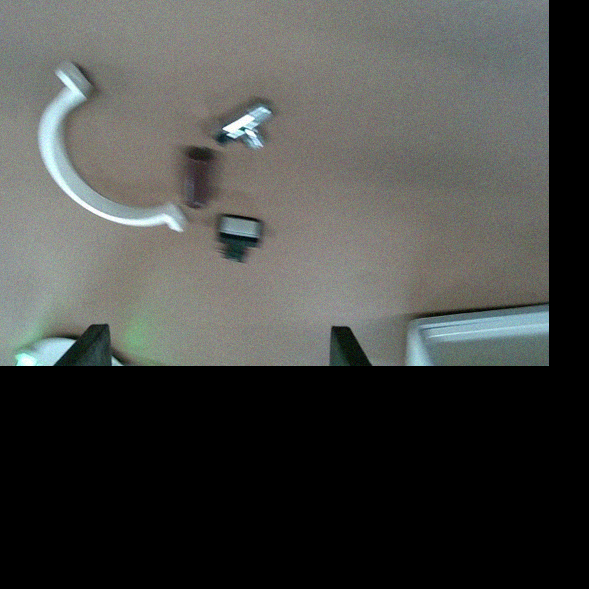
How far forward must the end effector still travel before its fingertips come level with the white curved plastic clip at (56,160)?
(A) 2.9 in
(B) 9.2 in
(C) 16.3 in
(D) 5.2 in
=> B
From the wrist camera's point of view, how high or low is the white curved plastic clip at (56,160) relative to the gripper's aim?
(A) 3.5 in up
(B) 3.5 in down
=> A
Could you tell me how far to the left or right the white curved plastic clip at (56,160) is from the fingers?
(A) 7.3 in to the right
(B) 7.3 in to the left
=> B
